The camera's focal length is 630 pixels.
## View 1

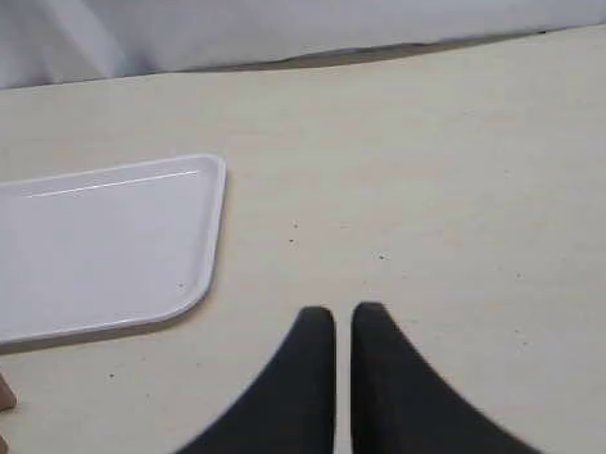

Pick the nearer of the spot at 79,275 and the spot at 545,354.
The spot at 545,354.
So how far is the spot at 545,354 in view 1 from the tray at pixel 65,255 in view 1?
About 33.4 cm.
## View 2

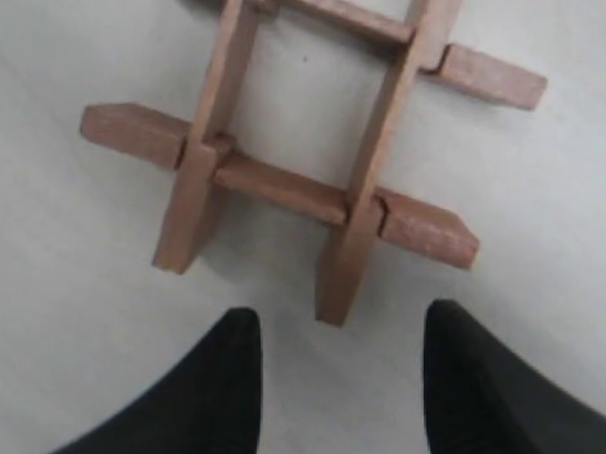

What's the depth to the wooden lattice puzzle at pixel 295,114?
About 13.6 cm.
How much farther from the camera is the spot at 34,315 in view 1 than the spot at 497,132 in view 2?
28.7 cm.
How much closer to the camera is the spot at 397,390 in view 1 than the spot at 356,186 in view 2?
3.9 cm.
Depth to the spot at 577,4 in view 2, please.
About 13.0 cm.
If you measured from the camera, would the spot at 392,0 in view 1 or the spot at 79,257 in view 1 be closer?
The spot at 79,257 in view 1.
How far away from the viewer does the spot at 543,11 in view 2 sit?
About 13.0 cm.
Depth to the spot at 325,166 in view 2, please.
About 13.8 cm.
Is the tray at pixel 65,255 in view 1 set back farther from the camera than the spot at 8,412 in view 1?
Yep.
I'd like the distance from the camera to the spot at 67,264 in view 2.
About 14.5 cm.
